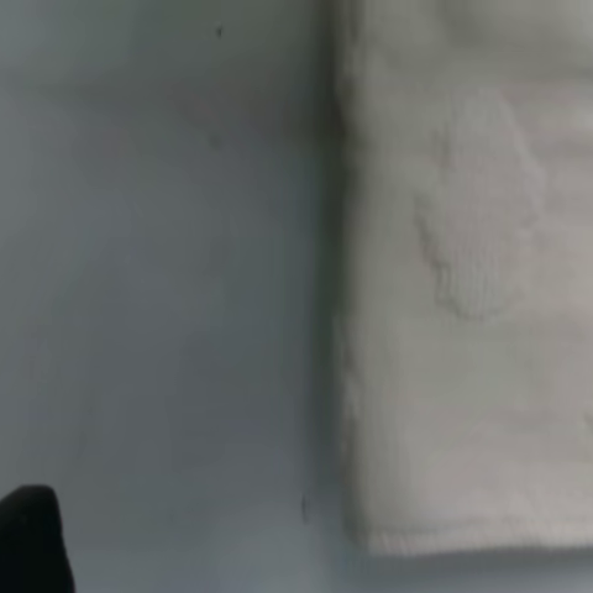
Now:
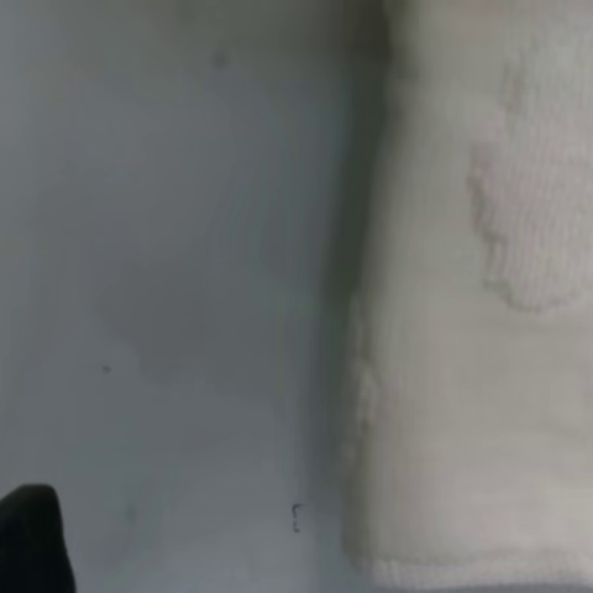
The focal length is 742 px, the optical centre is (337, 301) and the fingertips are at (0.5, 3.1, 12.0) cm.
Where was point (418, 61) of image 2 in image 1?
[366, 134]
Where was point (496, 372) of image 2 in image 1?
[452, 371]
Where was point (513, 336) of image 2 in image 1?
[462, 341]
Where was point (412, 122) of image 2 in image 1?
[366, 181]
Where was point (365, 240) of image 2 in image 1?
[341, 273]
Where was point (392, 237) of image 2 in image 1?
[361, 269]
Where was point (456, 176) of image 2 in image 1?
[405, 219]
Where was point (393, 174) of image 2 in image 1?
[357, 221]
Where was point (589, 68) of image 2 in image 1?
[499, 128]
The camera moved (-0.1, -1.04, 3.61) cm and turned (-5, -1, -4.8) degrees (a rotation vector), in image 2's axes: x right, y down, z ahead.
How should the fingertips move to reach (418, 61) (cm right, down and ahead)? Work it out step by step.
Same point in image 1: (366, 134)
Lens distortion: small
Corrected for the turn = (366, 134) rotated by (5, 1, 4.8) degrees = (397, 68)
Disparity in x = 397 - 418 = -21 px
Pixels from centre = 397 - 337 = 60 px
Depth = (focal length * move right - pixels from centre * move ahead) / disparity = (742 * (-0.1) - 60 * 3.61) / (-21) = (-74.2 - 216.6) / (-21) = -290.8 / (-21) = 13.8 cm
Right of the camera = (x - centre x) * depth / focal length = (418 - 337) * 13.8 / 742 = 1.5 cm
Down from the camera = (y - centre y) * depth / focal length = (61 - 301) * 13.8 / 742 = -4.5 cm
Offset = (right, down, depth) - fingertips = (1.5, -4.5, 13.8) - (0.5, 3.1, 12.0) = (1.0, -7.6, 1.8) cm
Is that point where the fingertips would close? no
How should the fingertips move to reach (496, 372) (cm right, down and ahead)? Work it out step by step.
Same point in image 1: (452, 371)
Lens distortion: small
Corrected for the turn = (452, 371) rotated by (5, 1, 4.8) degrees = (461, 316)
Disparity in y = 316 - 372 = -56 px
Pixels from centre = 316 - 301 = 15 px
Depth = (focal length * move down - pixels from centre * move ahead) / disparity = (742 * (-1.04) - 15 * 3.61) / (-56) = (-771.68 - 54.15) / (-56) = -825.83 / (-56) = 14.7 cm
Right of the camera = (x - centre x) * depth / focal length = (496 - 337) * 14.7 / 742 = 3.1 cm
Down from the camera = (y - centre y) * depth / focal length = (372 - 301) * 14.7 / 742 = 1.4 cm
Offset = (right, down, depth) - fingertips = (3.1, 1.4, 14.7) - (0.5, 3.1, 12.0) = (2.6, -1.7, 2.7) cm
Is that point where the fingertips would close? no
